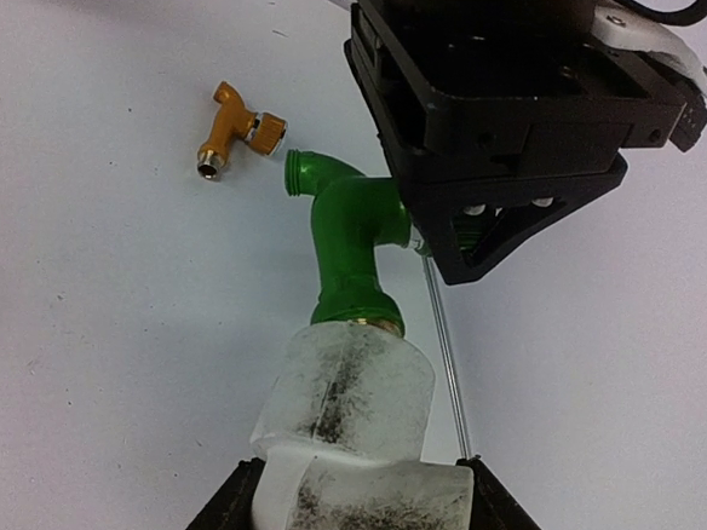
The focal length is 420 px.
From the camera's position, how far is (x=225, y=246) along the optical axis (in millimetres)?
343

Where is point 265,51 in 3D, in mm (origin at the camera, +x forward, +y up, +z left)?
(456, 260, 107)

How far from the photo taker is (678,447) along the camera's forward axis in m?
0.332

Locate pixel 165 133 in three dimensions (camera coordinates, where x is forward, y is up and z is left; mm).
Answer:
(331, 116, 166)

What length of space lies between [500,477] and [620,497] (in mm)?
167

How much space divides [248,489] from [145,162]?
0.997ft

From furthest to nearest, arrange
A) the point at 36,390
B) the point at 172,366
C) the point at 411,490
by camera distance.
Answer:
the point at 172,366, the point at 36,390, the point at 411,490

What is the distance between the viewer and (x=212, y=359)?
30.4 centimetres

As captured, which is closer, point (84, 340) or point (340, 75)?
point (84, 340)

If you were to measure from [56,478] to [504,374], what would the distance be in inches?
19.36

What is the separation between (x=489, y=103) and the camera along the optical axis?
0.064 meters

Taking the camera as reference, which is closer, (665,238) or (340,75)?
(665,238)

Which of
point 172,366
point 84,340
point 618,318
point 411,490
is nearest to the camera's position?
point 411,490

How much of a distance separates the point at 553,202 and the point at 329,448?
0.305 ft

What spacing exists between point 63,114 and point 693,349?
0.636 metres

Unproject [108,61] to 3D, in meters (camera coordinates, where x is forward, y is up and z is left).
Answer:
(0.304, 0.186, 0.223)

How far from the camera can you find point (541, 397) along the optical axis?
0.462 meters

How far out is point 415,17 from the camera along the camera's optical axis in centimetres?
8.3

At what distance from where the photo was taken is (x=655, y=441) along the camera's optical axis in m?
0.353

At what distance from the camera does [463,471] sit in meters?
0.071

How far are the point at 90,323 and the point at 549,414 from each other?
19.32 inches

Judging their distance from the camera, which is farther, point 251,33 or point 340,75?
point 340,75

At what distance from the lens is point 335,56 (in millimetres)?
559
